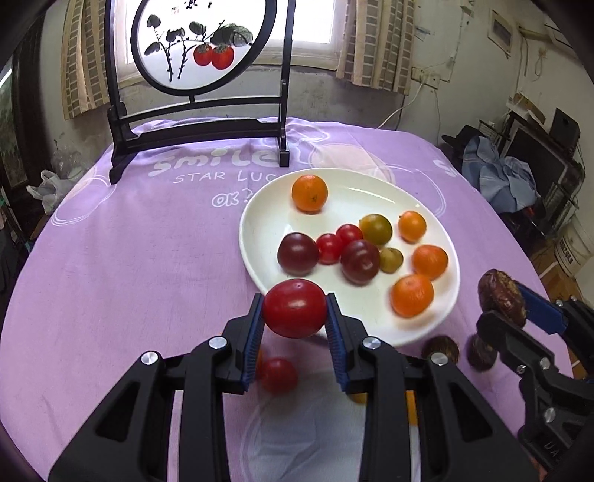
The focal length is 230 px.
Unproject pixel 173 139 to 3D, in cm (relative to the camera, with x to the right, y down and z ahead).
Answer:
(-24.0, -20.7, 37.4)

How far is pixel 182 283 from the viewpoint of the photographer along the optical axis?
21.2 cm

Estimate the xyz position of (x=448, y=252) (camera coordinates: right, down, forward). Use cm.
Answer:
(19.1, 1.0, 23.5)

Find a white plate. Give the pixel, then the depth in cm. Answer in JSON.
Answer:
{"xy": [260, 223], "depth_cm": 25.3}

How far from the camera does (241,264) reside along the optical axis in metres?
0.234

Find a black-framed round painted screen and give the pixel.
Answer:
(193, 122)

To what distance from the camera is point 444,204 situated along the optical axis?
0.337 metres

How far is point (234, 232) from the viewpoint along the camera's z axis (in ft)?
0.867

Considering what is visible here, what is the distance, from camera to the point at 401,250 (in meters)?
0.262

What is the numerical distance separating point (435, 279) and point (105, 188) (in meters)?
0.545

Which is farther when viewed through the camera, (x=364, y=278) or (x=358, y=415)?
(x=364, y=278)

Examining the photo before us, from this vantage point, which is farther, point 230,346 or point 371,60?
point 371,60

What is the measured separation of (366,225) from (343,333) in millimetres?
181

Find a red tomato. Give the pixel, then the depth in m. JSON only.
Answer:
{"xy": [278, 375], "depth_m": 0.147}

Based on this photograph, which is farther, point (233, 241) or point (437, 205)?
point (437, 205)

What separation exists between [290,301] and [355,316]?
121mm

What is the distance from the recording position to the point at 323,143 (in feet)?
1.419

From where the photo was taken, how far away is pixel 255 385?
157 millimetres

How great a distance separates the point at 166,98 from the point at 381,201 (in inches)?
40.61

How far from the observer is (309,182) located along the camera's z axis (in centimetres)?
26.6
